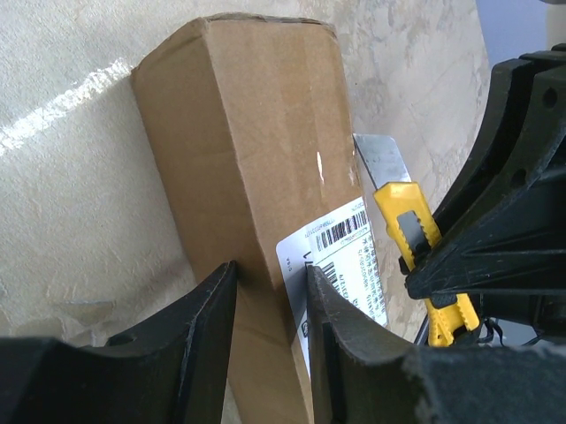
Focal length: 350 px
- Swiping the slim yellow utility knife at (400,199) toward the gripper: left or right, from the camera's view?
- Left
- Which side of centre, right or left, is the only one the slim yellow utility knife at (400,199) is present in?
- Right
